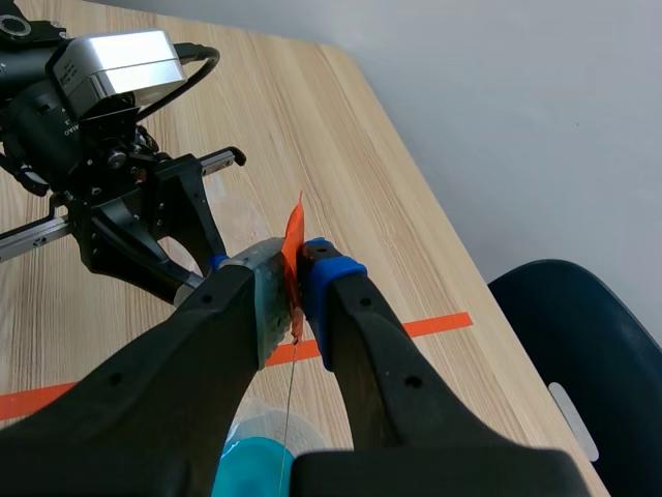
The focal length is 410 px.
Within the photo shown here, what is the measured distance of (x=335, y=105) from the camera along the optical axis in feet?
2.440

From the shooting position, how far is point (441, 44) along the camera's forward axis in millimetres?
825

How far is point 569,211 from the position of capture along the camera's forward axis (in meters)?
1.003

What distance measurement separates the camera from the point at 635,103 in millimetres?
794

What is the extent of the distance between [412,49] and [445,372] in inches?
26.52

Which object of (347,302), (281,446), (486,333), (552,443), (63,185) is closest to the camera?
(347,302)

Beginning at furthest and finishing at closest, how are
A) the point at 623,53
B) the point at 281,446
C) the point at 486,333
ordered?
1. the point at 623,53
2. the point at 486,333
3. the point at 281,446

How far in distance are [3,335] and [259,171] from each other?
0.344 m

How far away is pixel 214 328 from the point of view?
8.0cm

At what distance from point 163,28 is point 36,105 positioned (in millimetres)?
581

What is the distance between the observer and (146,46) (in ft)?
0.588

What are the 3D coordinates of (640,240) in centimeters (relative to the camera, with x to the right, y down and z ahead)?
(76.1, -1.5, 100.2)

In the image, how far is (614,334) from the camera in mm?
544

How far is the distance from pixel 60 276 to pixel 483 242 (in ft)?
3.339

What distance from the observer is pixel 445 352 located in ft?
1.648

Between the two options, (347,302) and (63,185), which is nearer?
(347,302)

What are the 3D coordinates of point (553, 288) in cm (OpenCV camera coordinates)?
(31.8, 6.1, 59.2)

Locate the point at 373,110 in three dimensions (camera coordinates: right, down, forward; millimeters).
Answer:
(70, -262, 779)

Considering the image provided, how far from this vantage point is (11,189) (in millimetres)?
428

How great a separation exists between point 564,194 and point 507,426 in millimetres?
701

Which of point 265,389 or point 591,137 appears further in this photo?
point 591,137

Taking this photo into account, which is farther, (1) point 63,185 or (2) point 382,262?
(2) point 382,262

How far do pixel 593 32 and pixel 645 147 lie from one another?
0.279 m
